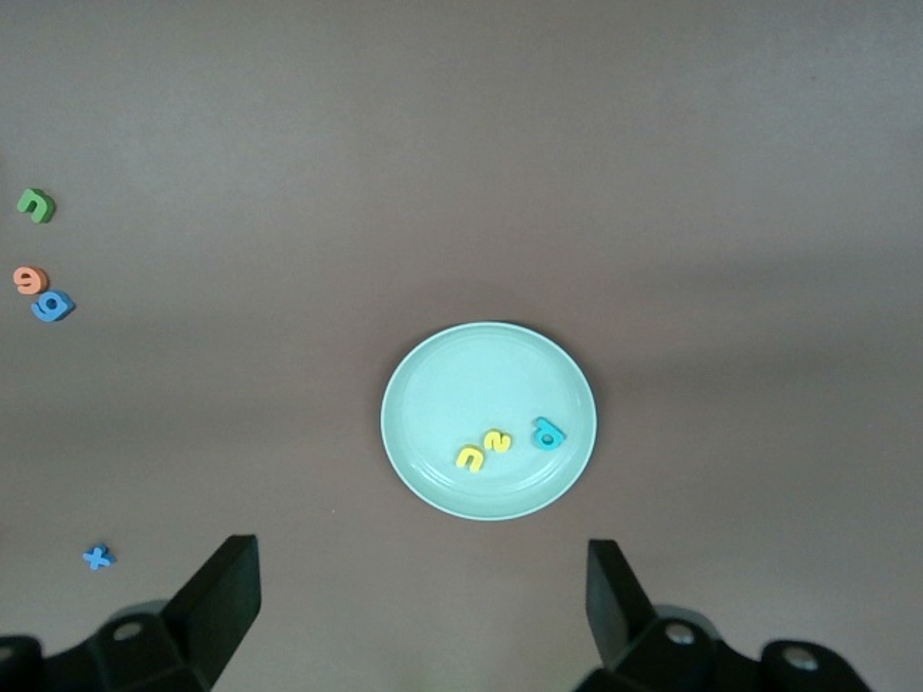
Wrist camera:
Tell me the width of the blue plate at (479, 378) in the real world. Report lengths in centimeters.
19.8 centimeters
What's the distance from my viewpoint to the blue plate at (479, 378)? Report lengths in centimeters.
52.3 centimeters
